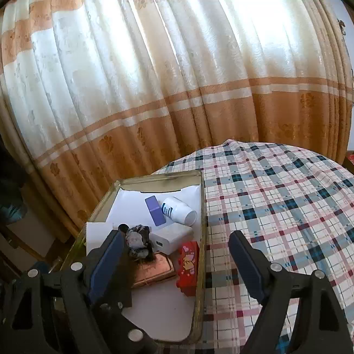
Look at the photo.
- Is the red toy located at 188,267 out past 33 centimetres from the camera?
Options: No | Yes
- No
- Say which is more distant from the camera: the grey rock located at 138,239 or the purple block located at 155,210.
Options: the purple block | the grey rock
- the purple block
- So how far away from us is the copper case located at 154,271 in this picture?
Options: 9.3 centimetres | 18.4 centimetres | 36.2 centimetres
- 18.4 centimetres
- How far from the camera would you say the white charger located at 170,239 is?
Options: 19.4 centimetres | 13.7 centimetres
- 19.4 centimetres
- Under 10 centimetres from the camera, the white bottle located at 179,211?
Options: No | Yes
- No
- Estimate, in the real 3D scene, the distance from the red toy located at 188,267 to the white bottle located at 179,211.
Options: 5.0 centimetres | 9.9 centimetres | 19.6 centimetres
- 9.9 centimetres
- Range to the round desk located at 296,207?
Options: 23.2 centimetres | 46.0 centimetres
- 23.2 centimetres
